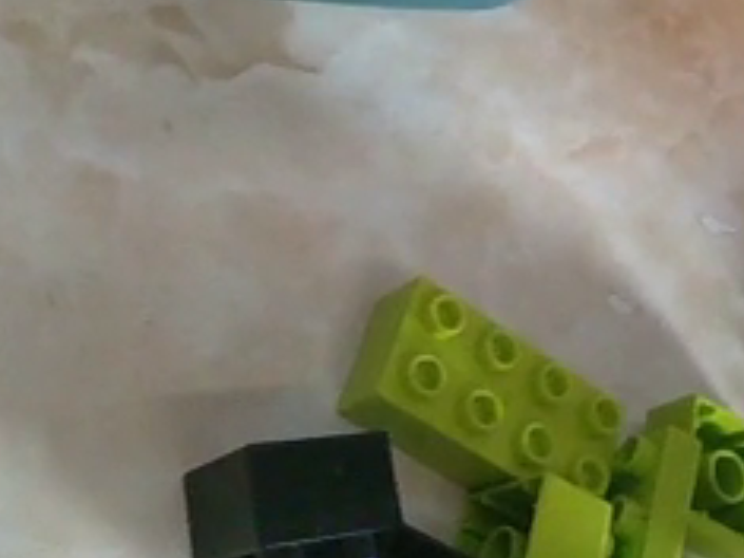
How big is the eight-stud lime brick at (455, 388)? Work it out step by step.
Real span ≈ 6.5 cm
Edge pixels: (366, 336), (606, 477)
Apparent span = √((606 - 366)² + (477 - 336)²) = 278 px
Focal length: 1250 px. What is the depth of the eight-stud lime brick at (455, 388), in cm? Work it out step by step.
Depth = focal length × real span / apparent span = 1250 × 6.5 / 278 = 29.2 cm
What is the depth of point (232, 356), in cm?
27.2
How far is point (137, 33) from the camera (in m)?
0.290
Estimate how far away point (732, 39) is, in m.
0.422
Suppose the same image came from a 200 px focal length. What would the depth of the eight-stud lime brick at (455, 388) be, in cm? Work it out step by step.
Depth = focal length × real span / apparent span = 200 × 6.5 / 278 = 4.7 cm
